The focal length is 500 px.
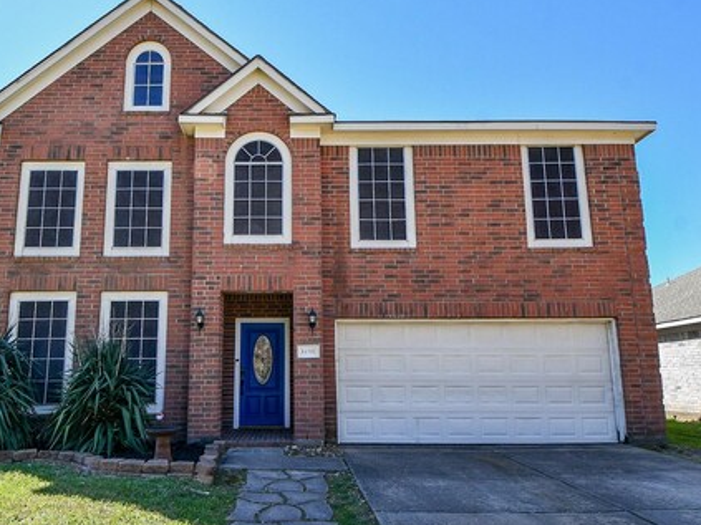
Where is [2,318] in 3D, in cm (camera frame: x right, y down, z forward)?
(-641, 102, 832)

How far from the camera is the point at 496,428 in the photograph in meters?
9.21

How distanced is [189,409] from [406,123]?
6588 millimetres

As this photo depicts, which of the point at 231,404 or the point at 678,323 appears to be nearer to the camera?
the point at 231,404

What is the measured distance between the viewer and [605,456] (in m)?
8.28

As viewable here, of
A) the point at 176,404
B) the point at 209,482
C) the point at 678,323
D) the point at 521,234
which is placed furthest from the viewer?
the point at 678,323

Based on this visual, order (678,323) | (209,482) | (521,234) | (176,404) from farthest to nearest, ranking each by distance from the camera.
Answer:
(678,323) → (521,234) → (176,404) → (209,482)

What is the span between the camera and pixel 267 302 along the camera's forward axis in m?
9.86

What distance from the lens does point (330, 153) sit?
9.77 m

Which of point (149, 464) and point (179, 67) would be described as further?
point (179, 67)

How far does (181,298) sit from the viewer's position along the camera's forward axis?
8820 mm

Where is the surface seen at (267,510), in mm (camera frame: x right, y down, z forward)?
(-836, 2496, 4803)

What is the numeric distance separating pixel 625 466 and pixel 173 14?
11.3 m

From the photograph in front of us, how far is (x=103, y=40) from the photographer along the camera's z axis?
9.88 metres

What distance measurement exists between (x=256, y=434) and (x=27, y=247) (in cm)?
558

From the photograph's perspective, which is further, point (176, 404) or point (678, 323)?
point (678, 323)

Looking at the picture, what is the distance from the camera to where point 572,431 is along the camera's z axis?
940cm

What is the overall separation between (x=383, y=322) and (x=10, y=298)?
273 inches

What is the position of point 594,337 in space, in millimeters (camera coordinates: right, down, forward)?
(4397, 1396, 9825)

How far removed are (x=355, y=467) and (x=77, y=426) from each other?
4.18 m

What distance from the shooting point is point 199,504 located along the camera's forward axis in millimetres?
4781

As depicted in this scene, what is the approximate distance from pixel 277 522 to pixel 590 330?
7449 millimetres

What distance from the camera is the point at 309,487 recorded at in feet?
18.9
